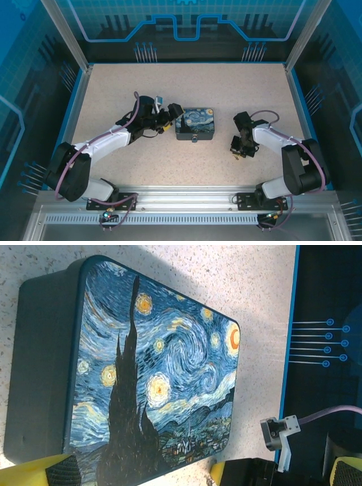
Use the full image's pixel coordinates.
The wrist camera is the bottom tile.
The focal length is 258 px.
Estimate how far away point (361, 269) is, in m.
0.64
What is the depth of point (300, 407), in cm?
70.2
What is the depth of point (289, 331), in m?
0.71
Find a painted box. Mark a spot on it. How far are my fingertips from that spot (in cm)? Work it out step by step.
Where the fingertips would meet: at (203, 469), depth ≈ 9.3 cm
Painted box: at (154, 382), depth ≈ 16.4 cm
Forward = object depth - fingertip depth = 16.4 - 9.3 = 7.1 cm
Right of the fingertips ≈ -3.0 cm
Down from the fingertips ≈ -3.0 cm
Total distance = sqrt(forward^2 + right^2 + down^2) = sqrt(7.1^2 + (-3.0)^2 + (-3.0)^2) = 8.3 cm
